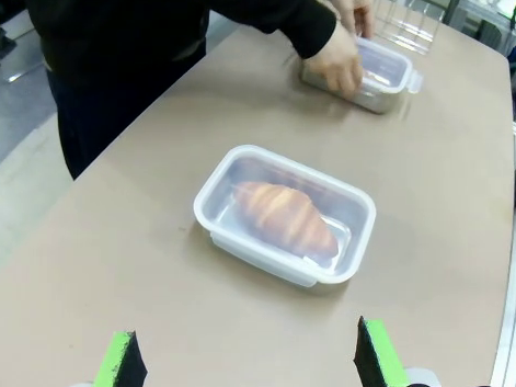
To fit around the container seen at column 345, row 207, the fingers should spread 13.3cm.
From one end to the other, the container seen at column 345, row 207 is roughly 19.9cm.
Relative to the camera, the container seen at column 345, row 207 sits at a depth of 47.1cm.
